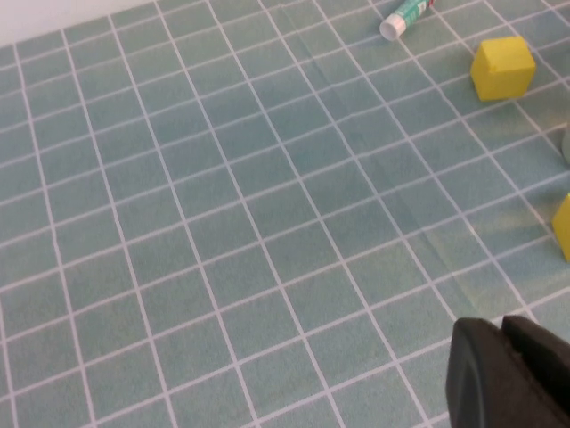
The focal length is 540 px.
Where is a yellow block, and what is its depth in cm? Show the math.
Position in the image: (503, 67)
Opposite edges: (470, 72), (536, 64)
Size in pixels = sqrt((536 - 470)^2 + (72 - 64)^2) = 66 px
True size ≈ 5.2 cm
Depth = focal length * true size / size in pixels = 540 * 5.2 / 66 = 42.5 cm
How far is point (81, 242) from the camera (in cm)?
41.3
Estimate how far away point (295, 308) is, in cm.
37.2
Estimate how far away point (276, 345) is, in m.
0.360
